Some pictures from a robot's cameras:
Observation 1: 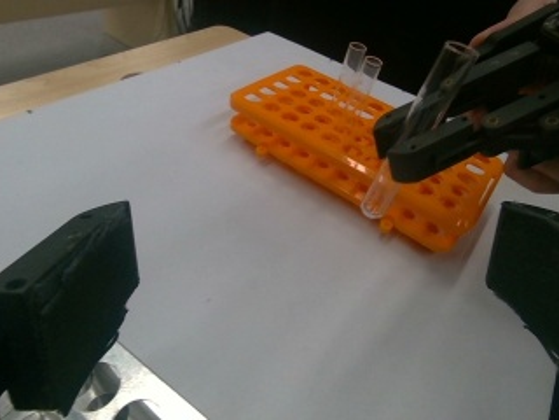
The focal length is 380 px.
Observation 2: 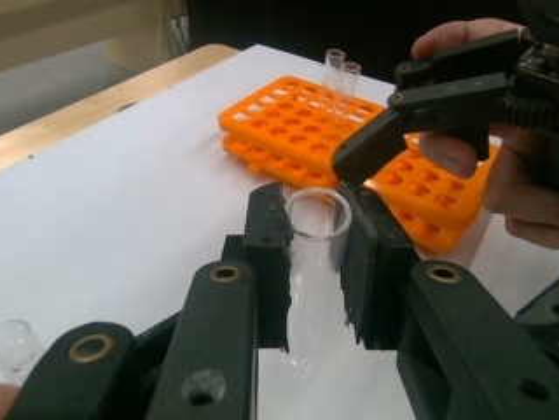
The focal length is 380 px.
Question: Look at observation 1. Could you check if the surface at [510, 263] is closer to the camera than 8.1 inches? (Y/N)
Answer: Y

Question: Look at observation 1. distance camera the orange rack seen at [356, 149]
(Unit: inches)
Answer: 13.1

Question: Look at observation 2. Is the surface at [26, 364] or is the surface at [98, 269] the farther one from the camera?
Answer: surface at [98, 269]

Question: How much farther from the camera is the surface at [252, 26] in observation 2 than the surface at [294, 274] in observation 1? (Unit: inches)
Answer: 41.5

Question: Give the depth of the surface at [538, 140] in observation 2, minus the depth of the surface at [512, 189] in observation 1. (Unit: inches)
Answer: -8.6

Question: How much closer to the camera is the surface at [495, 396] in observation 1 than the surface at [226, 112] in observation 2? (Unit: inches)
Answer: 5.1

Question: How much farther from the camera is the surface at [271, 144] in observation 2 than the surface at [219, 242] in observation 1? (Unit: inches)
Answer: 1.8

